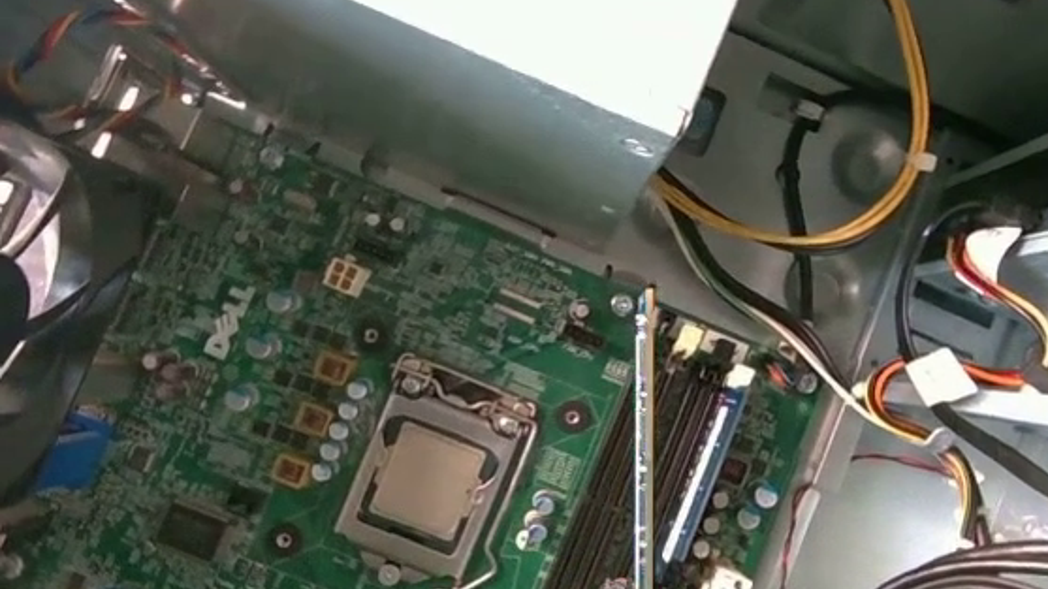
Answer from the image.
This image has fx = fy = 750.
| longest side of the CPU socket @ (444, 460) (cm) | 7.1 |
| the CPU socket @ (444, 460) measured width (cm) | 5.0 |
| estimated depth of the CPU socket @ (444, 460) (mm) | 253 |
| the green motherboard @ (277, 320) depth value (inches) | 10.1 |
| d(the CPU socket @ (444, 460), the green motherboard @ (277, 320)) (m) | 0.076 |
